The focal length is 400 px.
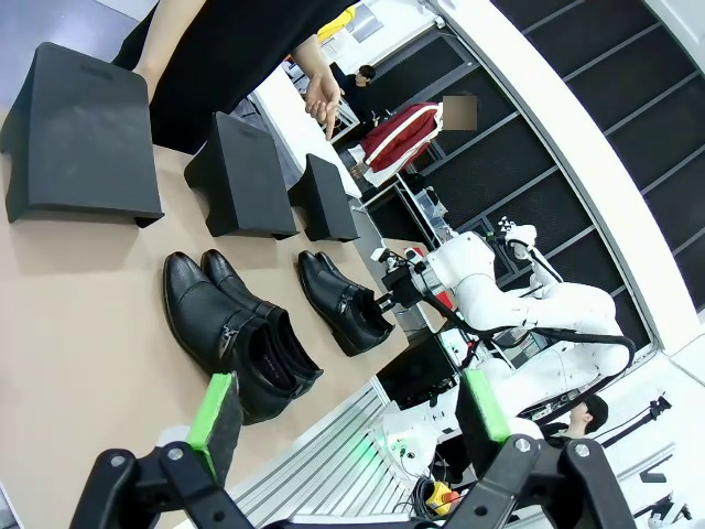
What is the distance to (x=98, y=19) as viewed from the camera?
1775mm

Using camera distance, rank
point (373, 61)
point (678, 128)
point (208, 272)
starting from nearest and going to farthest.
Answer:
1. point (208, 272)
2. point (678, 128)
3. point (373, 61)

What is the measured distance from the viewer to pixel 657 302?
3.531m

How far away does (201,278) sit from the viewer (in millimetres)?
550

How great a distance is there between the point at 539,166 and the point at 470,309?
4.146 m

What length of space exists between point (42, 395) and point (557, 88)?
489.7 cm

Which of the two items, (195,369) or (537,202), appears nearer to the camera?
(195,369)

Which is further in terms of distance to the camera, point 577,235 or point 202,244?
point 577,235

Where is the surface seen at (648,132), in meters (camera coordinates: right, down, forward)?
(3.328, -1.547, 3.418)

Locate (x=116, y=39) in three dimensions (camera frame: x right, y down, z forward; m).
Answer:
(-1.455, -1.427, 1.863)

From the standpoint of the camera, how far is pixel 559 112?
3832mm

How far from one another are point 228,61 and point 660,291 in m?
4.668

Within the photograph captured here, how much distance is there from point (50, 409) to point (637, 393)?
4.390 m

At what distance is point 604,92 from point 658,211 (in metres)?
1.465

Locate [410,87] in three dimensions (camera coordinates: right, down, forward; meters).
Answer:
(0.731, -2.291, 4.619)

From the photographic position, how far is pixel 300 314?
0.819 metres

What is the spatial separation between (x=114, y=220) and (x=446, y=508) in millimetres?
1118

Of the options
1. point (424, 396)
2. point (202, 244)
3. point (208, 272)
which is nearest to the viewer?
point (208, 272)

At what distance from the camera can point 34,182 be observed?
330 mm

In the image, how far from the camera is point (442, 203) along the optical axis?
15.444 ft

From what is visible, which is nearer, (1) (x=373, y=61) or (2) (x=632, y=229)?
(2) (x=632, y=229)

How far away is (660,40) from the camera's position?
10.161 feet

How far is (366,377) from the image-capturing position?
90.6cm
